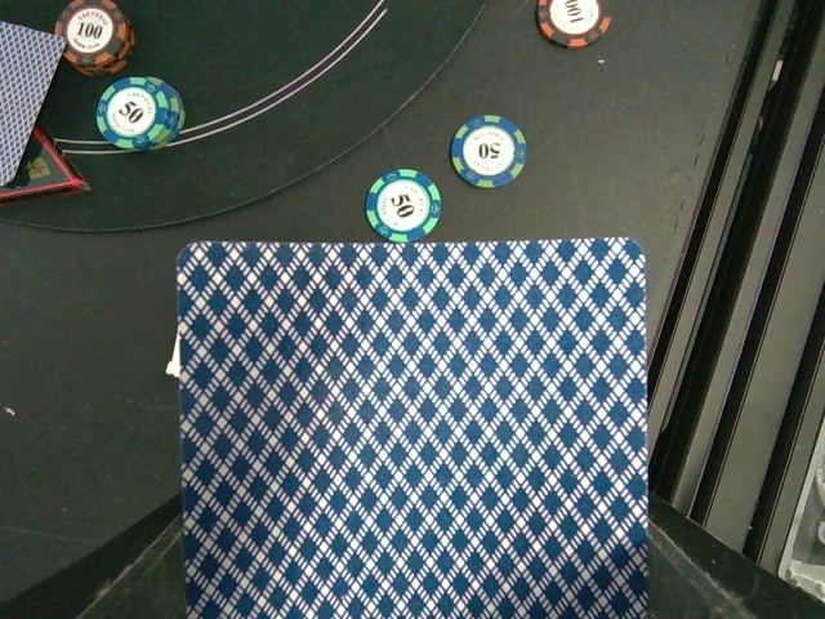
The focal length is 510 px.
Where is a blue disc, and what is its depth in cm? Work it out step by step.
Location: (487, 151)
Edges: (451, 151), (526, 151)
Span in the image = 526 - 451 = 75 px
Physical span: about 4.0 cm
Depth = focal length * physical span / span in the image = 510 * 4.0 / 75 = 27.2 cm
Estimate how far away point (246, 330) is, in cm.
6.3
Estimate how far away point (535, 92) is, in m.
0.274
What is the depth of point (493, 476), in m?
0.063
